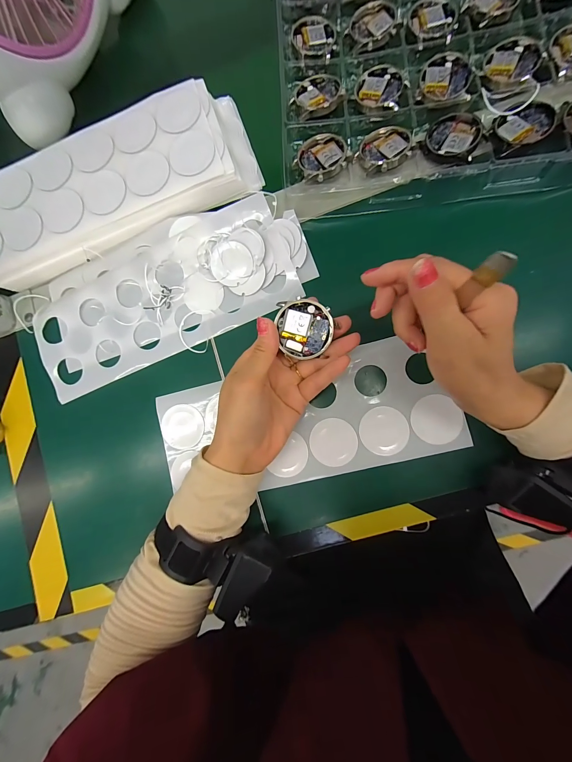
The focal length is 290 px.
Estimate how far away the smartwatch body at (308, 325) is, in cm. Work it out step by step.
Endpoints: (304, 297), (304, 360)
Real span ≈ 4.9 cm
Span in pixels = 360 - 297 = 63 px
Distance = focal length × real span / span in pixels = 290 × 4.9 / 63 = 22.6 cm
